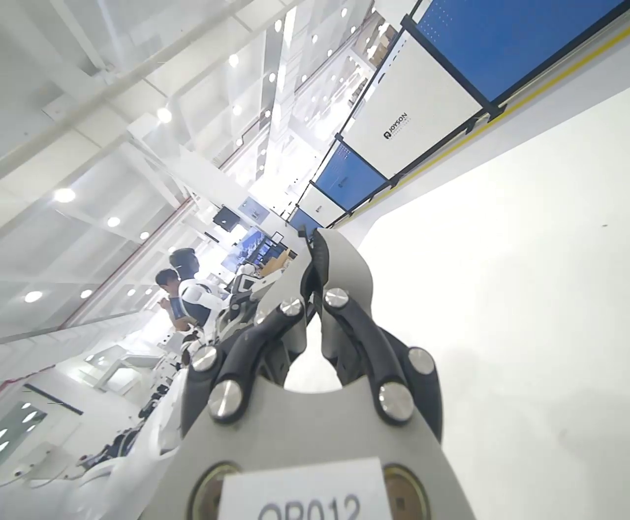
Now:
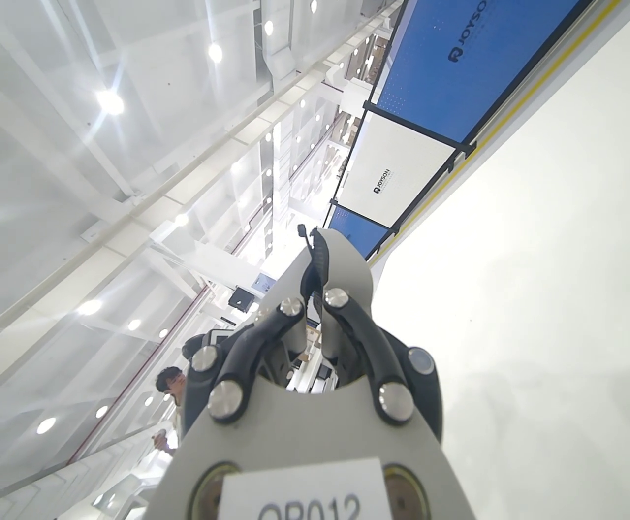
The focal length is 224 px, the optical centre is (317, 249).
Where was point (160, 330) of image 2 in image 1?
[141, 232]
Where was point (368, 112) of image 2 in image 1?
[405, 32]
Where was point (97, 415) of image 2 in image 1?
[82, 296]
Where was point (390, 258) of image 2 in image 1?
[377, 223]
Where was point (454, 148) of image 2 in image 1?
[480, 107]
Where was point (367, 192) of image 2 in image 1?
[377, 134]
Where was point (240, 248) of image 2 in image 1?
[229, 164]
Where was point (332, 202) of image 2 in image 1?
[338, 137]
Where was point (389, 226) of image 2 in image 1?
[388, 177]
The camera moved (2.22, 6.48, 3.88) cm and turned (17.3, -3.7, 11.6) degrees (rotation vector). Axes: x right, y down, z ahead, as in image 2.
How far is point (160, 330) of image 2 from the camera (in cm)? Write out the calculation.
Match in image 1: (141, 232)
Lens distortion: small
With the camera's turn undone = (141, 232) rotated by (-17.3, 3.7, -11.6) degrees = (163, 334)
Parallax in y = 334 - 330 = 4 px, too small to triangulate
Depth by eye: about 491.7 cm
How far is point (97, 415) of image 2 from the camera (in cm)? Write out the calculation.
Match in image 1: (82, 296)
Lens distortion: too large to triangulate
Depth by eye: about 411.9 cm
